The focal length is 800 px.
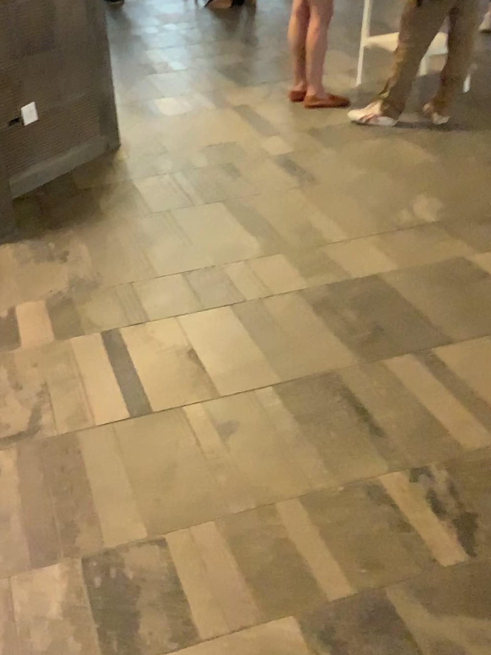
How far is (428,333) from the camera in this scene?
260cm

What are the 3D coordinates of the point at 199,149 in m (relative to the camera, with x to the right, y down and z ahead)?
(-0.24, -0.94, 4.17)

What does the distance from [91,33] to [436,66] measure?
182 cm

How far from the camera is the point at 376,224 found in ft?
10.9

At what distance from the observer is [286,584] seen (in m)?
1.76

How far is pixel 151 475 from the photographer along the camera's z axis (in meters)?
2.06

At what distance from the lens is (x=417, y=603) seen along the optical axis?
5.59 ft

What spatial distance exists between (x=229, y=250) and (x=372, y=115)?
69.2 inches

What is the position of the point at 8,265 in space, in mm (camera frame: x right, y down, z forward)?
(-945, -247, 3134)

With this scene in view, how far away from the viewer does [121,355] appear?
254 centimetres

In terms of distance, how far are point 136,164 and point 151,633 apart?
2.81 metres

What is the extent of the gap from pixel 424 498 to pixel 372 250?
1.37 m

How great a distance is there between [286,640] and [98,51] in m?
3.24

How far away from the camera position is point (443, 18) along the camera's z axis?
411 cm

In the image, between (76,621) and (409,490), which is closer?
(76,621)

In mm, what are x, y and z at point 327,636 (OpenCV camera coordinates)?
(163, 618, 1641)

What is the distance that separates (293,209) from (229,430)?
1.54m

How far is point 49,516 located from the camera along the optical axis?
1.94 metres

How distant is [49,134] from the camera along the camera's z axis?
3890mm
